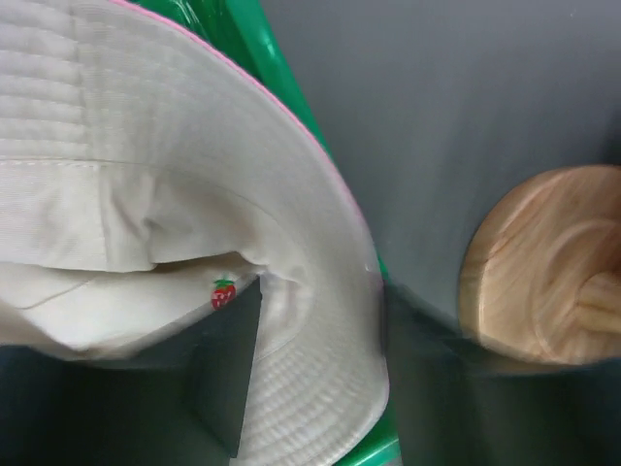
**I'd like to know which is nearer the camera: the spot at (242, 177) or the spot at (129, 21).**
The spot at (129, 21).

**How much extra depth does the spot at (604, 107) have over the spot at (205, 123)? I need it in cm.**
10.6 centimeters.

**What's nearer the camera in this picture, the spot at (277, 124) or the spot at (456, 37)?**
The spot at (277, 124).

**Looking at this photo, what's the depth of the spot at (528, 141)? I need it in cm.**
22.8 centimeters.

